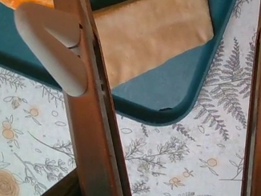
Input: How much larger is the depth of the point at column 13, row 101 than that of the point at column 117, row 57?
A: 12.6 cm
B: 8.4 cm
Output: A
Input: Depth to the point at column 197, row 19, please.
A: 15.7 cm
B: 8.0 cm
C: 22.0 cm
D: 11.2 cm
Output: C
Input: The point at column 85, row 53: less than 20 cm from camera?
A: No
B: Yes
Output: B
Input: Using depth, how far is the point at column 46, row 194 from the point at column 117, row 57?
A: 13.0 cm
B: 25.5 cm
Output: A
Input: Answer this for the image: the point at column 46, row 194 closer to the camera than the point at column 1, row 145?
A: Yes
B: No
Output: A
